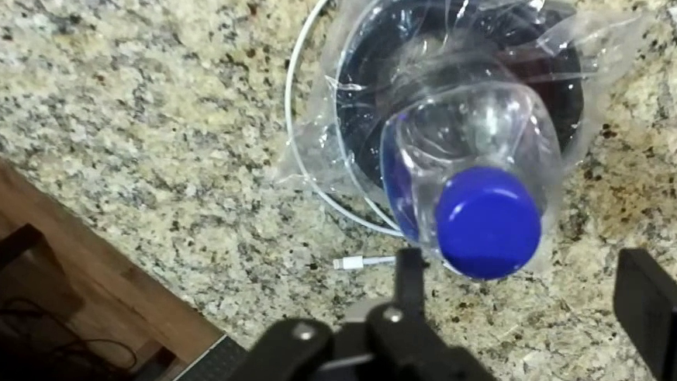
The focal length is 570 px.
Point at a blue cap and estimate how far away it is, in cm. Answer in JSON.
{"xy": [488, 223], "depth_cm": 15.2}
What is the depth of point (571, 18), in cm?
28.2
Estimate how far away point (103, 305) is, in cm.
124.9
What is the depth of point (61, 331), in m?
1.27
